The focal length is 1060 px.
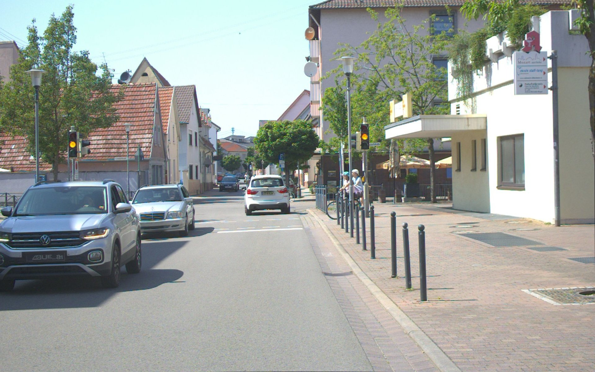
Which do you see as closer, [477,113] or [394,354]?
[394,354]

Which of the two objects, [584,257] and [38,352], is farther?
[584,257]

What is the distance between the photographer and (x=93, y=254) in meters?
14.7

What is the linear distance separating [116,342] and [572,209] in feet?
60.4

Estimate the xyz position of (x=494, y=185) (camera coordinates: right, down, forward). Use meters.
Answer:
(6.26, 0.09, 33.38)

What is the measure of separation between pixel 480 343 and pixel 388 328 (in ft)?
5.87

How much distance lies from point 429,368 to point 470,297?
488cm

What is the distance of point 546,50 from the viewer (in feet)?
84.8

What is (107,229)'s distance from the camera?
48.9 feet

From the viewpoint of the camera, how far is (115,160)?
65511 millimetres

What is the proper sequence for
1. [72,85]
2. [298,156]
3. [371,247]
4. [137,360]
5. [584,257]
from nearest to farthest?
[137,360] < [584,257] < [371,247] < [72,85] < [298,156]

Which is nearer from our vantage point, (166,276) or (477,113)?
(166,276)

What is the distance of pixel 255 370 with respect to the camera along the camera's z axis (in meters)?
8.51

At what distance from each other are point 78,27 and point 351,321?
2967 centimetres

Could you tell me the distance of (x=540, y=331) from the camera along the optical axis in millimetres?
10352

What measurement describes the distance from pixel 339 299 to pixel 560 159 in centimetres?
1417

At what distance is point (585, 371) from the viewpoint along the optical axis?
825cm

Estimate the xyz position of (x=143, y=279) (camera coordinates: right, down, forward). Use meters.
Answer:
(-2.41, 1.54, 16.87)

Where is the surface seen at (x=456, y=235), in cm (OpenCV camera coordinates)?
(386, 127, 2538)

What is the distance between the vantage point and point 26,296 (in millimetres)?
14653

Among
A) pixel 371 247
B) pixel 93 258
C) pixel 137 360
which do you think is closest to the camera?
pixel 137 360

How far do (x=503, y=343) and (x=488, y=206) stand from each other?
25063mm

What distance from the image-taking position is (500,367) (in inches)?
332
